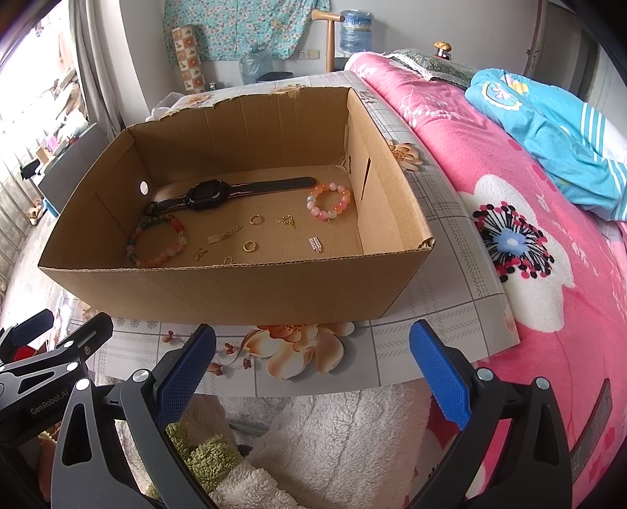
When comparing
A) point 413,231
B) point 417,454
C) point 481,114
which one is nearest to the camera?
point 413,231

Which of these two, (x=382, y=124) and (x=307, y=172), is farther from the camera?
(x=382, y=124)

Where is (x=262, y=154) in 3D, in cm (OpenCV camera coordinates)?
(-6.3, -13.7, 29.2)

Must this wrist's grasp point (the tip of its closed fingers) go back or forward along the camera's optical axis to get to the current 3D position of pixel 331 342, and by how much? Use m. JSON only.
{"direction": "forward", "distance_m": 0.065}

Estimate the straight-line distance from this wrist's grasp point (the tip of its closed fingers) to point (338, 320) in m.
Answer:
0.068

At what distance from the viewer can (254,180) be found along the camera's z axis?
299mm

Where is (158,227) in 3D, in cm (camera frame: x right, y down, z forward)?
(-19.6, -4.1, 26.5)

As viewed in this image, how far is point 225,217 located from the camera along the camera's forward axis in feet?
0.876

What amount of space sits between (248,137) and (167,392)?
0.288 meters

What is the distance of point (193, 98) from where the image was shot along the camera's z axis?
54.7 centimetres

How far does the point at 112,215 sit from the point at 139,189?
0.229ft

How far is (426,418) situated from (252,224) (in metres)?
0.275

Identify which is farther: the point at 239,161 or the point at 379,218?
the point at 239,161

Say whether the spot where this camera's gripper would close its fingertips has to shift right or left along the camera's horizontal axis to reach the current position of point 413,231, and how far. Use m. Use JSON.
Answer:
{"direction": "right", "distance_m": 0.053}

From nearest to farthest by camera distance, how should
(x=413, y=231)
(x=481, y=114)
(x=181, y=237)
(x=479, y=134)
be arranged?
(x=413, y=231) < (x=181, y=237) < (x=479, y=134) < (x=481, y=114)

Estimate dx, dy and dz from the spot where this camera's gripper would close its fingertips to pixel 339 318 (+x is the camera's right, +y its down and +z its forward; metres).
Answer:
(0.022, 0.010, 0.058)

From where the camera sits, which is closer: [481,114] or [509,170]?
[509,170]

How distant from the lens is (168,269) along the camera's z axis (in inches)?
4.19

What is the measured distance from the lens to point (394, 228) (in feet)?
0.478

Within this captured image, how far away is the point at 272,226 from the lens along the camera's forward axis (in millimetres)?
259

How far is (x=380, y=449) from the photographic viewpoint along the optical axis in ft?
0.546

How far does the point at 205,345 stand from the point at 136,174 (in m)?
0.302

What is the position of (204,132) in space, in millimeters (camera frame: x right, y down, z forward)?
(-133, -160, 253)

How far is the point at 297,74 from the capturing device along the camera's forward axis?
1.615 meters

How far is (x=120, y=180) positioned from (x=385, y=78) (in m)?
0.651

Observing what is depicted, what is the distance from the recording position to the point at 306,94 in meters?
0.227

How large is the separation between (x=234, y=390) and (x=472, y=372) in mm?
177
